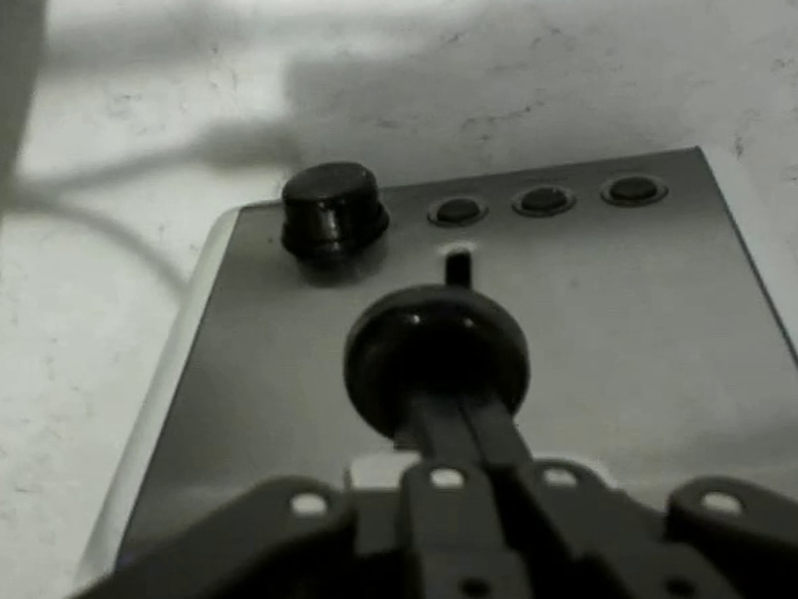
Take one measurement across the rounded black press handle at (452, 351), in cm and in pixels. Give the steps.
Actual size: about 3.0 cm
Opposite edges: (345, 374), (524, 336)
Size in pixels = sqrt((524 - 345)^2 + (374 - 336)^2) = 183 px
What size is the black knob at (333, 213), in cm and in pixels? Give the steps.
Actual size: about 2.7 cm
Opposite edges: (284, 213), (386, 213)
Size in pixels = 386 - 284 = 102 px
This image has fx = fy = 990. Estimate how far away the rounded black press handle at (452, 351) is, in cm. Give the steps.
Depth = focal length * actual size / size in pixels = 990 * 3.0 / 183 = 16.2 cm
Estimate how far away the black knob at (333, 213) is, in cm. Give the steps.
Depth = focal length * actual size / size in pixels = 990 * 2.7 / 102 = 26.2 cm
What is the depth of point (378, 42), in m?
0.287
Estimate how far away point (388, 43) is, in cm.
28.7
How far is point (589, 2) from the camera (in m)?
0.272
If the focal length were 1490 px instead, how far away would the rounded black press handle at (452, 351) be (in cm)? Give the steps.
Depth = focal length * actual size / size in pixels = 1490 * 3.0 / 183 = 24.4 cm
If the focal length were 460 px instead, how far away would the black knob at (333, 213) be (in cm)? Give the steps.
Depth = focal length * actual size / size in pixels = 460 * 2.7 / 102 = 12.2 cm
